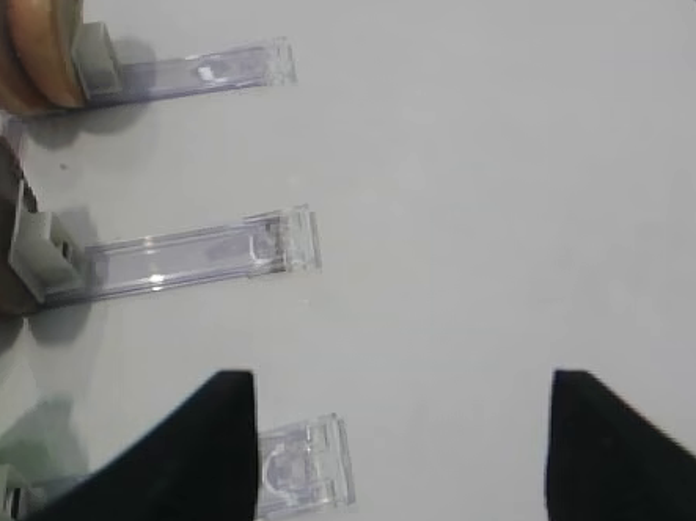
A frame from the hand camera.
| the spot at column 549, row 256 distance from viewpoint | 388 mm. |
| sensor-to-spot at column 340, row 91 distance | 476 mm. |
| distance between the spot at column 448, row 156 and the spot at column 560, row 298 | 111 mm. |
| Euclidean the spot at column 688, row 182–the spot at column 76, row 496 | 393 mm. |
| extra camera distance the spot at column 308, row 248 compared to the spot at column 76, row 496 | 324 mm. |
